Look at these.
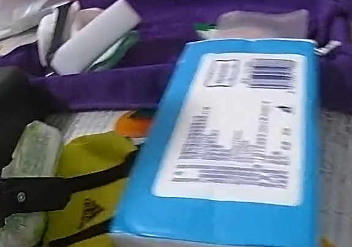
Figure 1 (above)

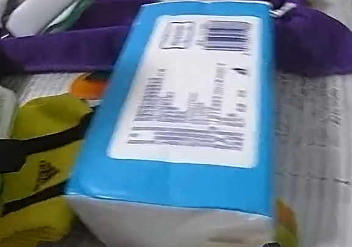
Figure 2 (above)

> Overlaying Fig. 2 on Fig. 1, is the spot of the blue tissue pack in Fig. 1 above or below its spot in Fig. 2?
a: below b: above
a
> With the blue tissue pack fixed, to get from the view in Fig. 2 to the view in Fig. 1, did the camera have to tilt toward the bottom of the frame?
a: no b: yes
a
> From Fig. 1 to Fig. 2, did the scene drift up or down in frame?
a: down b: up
b
